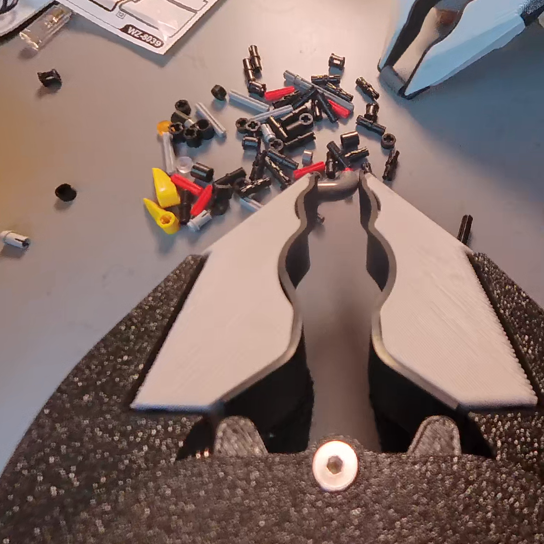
Given the spot at x=275, y=403 and the spot at x=21, y=285, the farther one from the lens is the spot at x=21, y=285.
The distance of the spot at x=20, y=69 from the spot at x=535, y=182 is about 27.6 centimeters.
Comparing the spot at x=161, y=415 with the spot at x=397, y=101, the object at greater depth is the spot at x=397, y=101.
From the viewpoint of this photo, the spot at x=535, y=182 is 17.0 centimeters away.
The range from the camera to the spot at x=20, y=69 is 22.4 centimeters.
The spot at x=176, y=254 is at a depth of 18.3 centimeters.
The estimated distance from the spot at x=21, y=285 to the spot at x=397, y=101 is 19.5 centimeters.
